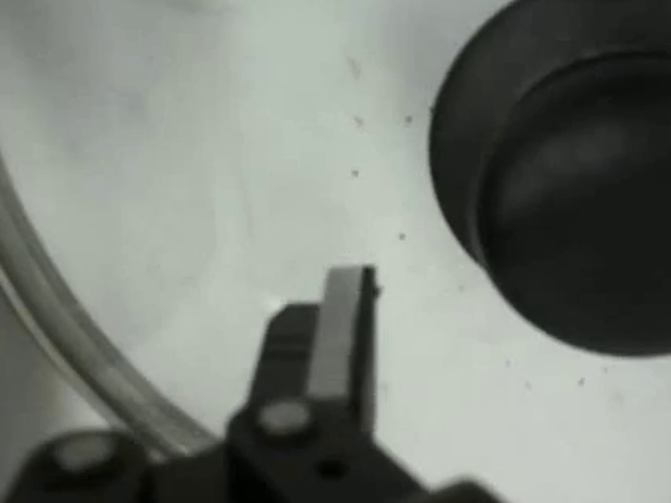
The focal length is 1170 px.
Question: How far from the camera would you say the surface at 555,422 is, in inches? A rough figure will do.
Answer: In this image, the depth of the surface at 555,422 is roughly 10 inches.

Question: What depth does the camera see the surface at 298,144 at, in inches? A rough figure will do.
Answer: The camera sees the surface at 298,144 at a depth of 9 inches.

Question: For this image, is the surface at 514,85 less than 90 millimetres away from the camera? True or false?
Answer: false

